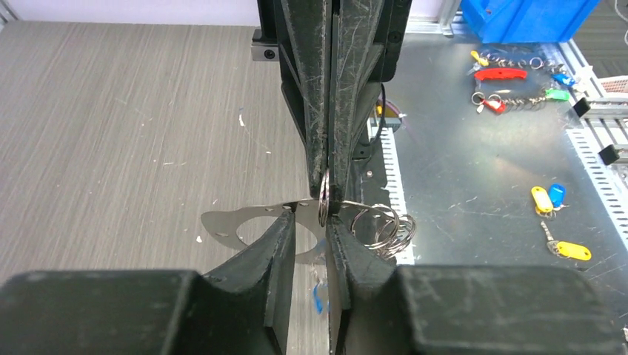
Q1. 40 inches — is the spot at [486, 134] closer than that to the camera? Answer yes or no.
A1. yes

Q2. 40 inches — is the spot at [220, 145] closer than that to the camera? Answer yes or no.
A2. yes

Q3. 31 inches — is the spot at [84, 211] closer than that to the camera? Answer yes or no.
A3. yes

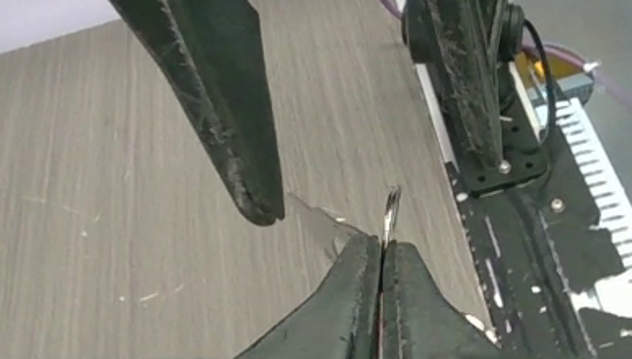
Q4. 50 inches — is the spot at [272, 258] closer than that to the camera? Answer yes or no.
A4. yes

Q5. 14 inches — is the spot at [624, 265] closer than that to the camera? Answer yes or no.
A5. no

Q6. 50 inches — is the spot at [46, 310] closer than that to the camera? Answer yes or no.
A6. yes

